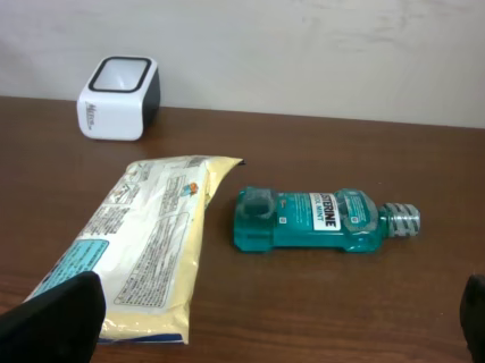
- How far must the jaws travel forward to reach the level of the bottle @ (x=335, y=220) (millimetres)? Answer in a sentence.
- Along the gripper's pointing direction, the bottle @ (x=335, y=220) lies ahead of the fingertips by 208 mm.
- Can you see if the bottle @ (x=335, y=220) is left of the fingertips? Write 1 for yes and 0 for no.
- 0
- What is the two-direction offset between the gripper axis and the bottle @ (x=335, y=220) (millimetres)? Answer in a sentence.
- In the tool frame, pointing the fingers straight at the bottle @ (x=335, y=220) calls for a shift of 48 mm to the right and 119 mm down.
